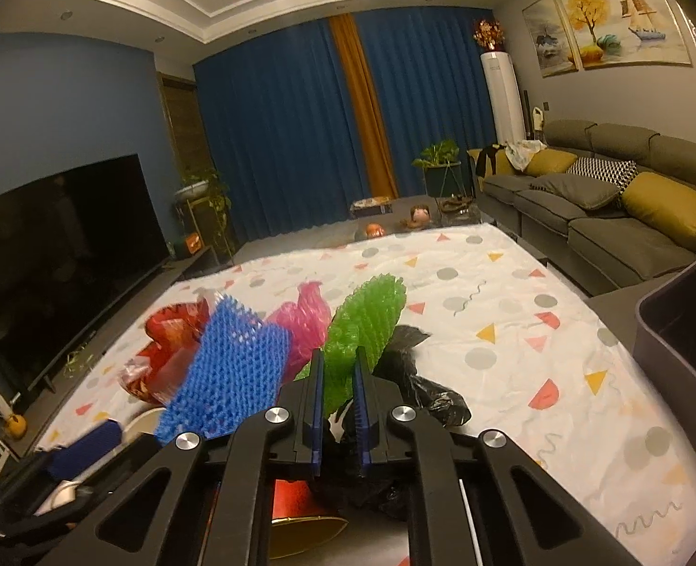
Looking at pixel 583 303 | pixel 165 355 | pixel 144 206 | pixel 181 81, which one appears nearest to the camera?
pixel 165 355

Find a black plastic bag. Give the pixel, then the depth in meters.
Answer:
(416, 385), 0.223 meters

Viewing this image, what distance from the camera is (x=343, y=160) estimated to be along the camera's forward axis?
300.0cm

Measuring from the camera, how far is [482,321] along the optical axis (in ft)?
1.016

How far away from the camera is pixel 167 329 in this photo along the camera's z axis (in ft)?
0.716

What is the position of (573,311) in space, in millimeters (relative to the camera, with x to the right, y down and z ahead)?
(272, 33, 277)

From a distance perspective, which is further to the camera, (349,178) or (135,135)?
(349,178)

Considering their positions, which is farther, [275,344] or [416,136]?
[416,136]

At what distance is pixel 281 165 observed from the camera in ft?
9.925

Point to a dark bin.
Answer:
(682, 328)

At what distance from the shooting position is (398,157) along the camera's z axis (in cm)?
296.9

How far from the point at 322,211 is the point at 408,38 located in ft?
7.509

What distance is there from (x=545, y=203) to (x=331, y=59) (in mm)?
2583

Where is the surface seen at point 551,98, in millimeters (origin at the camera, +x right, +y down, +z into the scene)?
(2022, -1813, 1935)

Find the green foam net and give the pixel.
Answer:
(363, 328)

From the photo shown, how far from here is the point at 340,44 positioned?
241.5 centimetres

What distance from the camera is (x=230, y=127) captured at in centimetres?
282.1

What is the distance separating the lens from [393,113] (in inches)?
108.79

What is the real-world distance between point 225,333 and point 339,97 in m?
3.199

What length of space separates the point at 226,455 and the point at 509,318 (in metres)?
0.322
